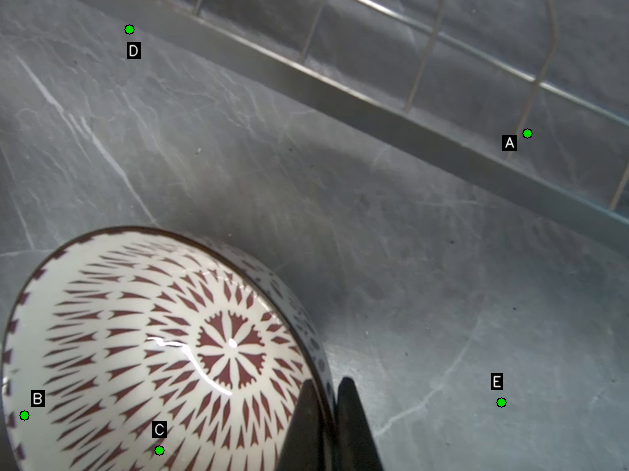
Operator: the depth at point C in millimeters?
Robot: Close to 131 millimeters.
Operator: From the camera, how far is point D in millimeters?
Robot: Estimated at 146 millimeters.
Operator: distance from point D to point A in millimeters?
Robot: They're about 198 millimeters apart.
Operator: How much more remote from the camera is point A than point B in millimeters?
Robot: 21 millimeters behind.
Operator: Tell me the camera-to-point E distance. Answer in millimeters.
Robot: Roughly 148 millimeters.
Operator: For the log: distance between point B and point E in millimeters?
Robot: That's roughly 203 millimeters.
